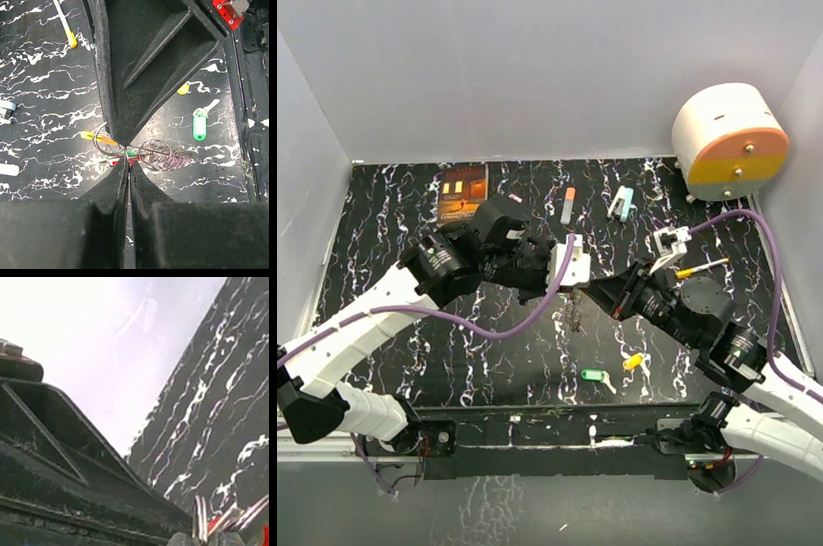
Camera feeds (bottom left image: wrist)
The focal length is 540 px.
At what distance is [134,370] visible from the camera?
0.84 m

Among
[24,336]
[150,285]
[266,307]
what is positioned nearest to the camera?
[266,307]

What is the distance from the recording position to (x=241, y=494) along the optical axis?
22.33 inches

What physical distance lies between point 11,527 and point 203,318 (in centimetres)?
70.9

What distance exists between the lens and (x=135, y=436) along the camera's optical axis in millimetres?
814

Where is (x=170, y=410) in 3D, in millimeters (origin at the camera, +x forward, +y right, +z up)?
(773, 52, 1)

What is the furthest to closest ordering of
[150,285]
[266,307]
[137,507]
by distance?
[150,285], [266,307], [137,507]

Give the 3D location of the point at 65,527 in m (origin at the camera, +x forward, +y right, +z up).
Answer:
(0.155, -0.020, -0.033)

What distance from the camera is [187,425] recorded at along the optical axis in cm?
71.9

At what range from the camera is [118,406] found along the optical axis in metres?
0.84

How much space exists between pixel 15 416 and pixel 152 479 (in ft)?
1.82

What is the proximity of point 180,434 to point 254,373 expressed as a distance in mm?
132

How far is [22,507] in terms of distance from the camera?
14.9 centimetres

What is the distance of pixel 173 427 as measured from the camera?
740mm

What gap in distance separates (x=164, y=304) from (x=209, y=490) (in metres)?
0.34

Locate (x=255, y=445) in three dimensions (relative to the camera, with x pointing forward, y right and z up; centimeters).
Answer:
(58.7, 13.5, -3.7)

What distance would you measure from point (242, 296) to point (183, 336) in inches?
4.58

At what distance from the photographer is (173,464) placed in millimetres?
697

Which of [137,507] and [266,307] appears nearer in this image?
[137,507]

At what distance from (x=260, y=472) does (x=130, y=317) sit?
358 millimetres

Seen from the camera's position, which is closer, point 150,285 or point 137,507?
point 137,507

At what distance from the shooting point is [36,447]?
17.1 cm
